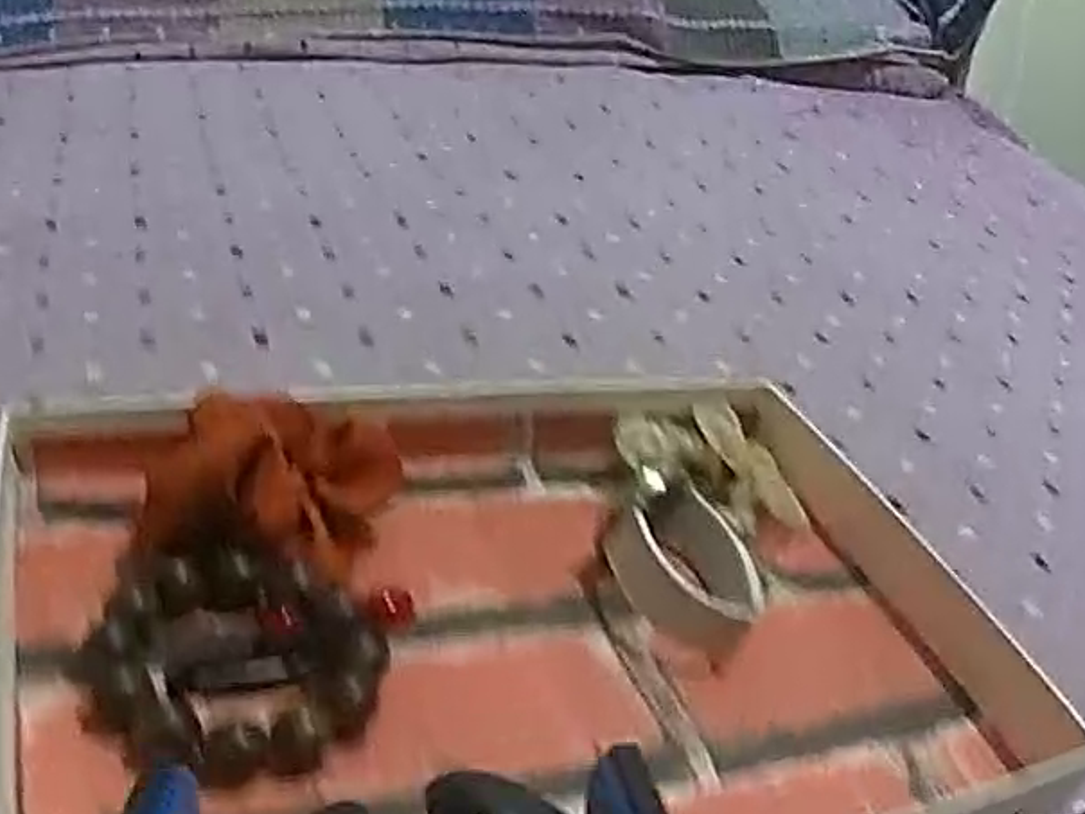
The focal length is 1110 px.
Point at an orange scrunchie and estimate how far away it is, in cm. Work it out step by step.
Position in the image: (277, 477)
Endpoints: (149, 464), (389, 500)
Span in pixels = √((389 - 149)² + (500 - 464)²) = 243 px
Actual span ≈ 8.6 cm
Depth = focal length × actual span / span in pixels = 1110 × 8.6 / 243 = 39.3 cm
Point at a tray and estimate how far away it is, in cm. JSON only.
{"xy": [877, 728], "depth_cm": 34.5}
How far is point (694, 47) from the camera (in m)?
1.137
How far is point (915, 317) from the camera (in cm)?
63.6
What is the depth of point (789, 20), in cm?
118.7
